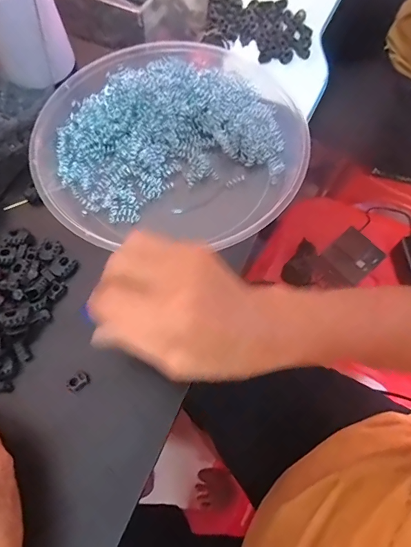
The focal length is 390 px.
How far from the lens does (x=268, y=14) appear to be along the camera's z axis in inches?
23.57

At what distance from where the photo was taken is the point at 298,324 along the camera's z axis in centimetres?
26.0

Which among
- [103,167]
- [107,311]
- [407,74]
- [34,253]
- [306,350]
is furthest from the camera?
[407,74]

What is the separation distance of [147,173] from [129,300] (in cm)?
17.2

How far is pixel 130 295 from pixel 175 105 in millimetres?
228

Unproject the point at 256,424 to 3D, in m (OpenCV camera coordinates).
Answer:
(0.065, 0.195, 0.504)

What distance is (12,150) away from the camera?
0.348 meters

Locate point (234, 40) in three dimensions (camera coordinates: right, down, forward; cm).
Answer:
(4.2, -34.6, 58.0)

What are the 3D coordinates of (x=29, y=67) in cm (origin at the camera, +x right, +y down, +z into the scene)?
(-17.3, -20.3, 38.7)

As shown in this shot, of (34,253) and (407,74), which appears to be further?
(407,74)

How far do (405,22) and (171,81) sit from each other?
0.474m

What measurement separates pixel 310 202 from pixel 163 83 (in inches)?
15.25

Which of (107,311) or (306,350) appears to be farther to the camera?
(306,350)

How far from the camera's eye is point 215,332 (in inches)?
8.52

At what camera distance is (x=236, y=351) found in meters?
0.222

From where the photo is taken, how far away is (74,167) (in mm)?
363

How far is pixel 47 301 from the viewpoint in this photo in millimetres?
311

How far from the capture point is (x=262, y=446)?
0.495 meters

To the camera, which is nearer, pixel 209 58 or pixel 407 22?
pixel 209 58

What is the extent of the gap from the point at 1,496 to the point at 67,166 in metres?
0.265

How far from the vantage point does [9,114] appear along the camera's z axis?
0.373m

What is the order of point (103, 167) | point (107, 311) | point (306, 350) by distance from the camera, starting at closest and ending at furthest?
point (107, 311) → point (306, 350) → point (103, 167)

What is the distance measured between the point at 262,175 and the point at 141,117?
12.8 cm
